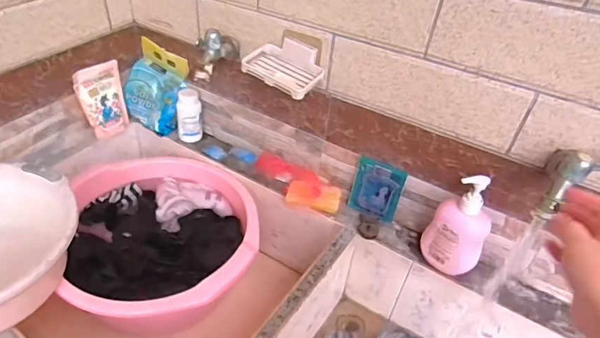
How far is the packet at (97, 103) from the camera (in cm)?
97.6
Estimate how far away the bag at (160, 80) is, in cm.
100.0
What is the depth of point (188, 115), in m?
0.94
